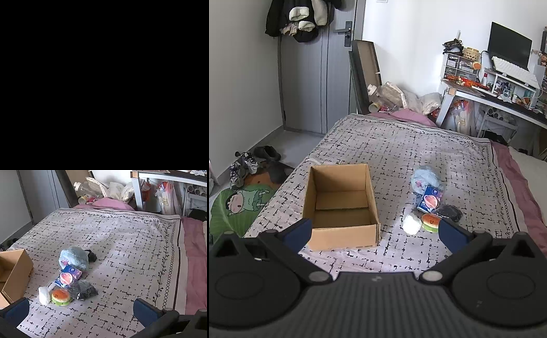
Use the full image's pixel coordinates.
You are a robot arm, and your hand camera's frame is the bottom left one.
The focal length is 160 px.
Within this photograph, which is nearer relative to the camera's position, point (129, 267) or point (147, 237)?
point (129, 267)

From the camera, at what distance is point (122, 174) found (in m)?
1.24

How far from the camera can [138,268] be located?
0.53 meters

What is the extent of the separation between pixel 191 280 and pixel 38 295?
0.49 meters

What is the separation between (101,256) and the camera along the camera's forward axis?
1.937 ft

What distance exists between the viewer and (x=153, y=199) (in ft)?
3.88

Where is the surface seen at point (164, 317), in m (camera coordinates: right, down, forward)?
(0.034, 0.034, 0.080)

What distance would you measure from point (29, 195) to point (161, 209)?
1.49 m

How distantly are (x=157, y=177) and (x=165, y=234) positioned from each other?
1.059 ft

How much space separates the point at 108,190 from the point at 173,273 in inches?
31.25

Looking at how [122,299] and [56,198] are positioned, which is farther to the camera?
[56,198]

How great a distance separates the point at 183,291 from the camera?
1.416 ft

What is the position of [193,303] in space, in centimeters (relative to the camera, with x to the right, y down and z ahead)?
(25.2, 13.1, 38.2)

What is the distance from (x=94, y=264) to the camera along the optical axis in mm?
557

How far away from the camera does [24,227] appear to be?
184.5 centimetres

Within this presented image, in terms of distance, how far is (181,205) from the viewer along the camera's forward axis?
3.688 feet

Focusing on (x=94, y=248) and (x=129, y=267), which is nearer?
(x=129, y=267)
